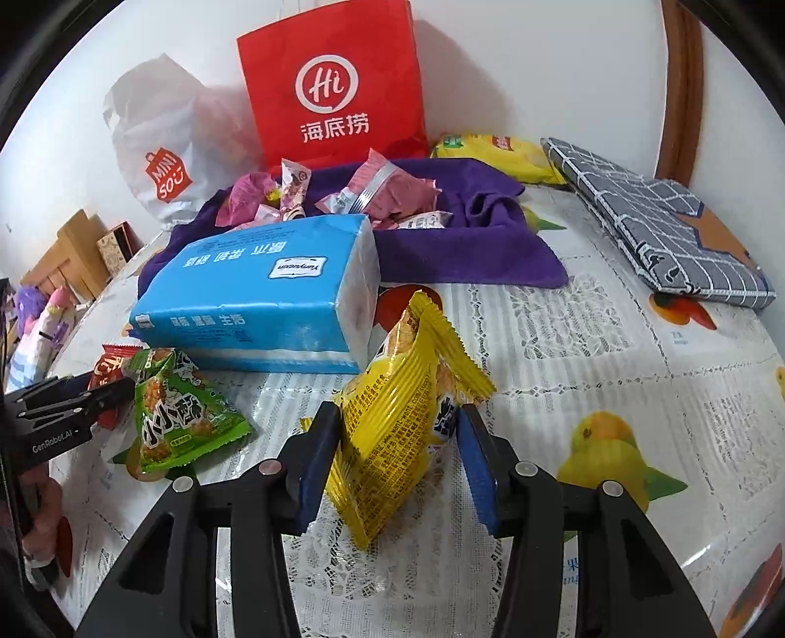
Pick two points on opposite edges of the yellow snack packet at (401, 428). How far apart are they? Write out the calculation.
Actual size ≈ 4.1 cm
Edges: (347, 384), (434, 455)
Size in pixels = √((434 − 347)² + (455 − 384)²) = 112 px
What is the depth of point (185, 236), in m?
0.264
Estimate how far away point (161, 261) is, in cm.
22.9
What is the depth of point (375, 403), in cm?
9.9
